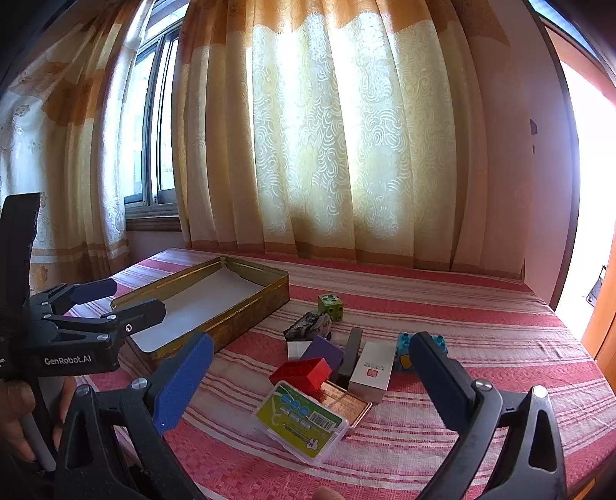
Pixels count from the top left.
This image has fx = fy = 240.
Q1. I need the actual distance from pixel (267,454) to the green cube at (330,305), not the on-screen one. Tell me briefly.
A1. About 23.9 cm apart.

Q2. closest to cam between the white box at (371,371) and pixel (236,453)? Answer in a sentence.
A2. It's pixel (236,453).

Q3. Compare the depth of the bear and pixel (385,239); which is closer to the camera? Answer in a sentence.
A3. I can't answer that: there isn't a bear in the photo.

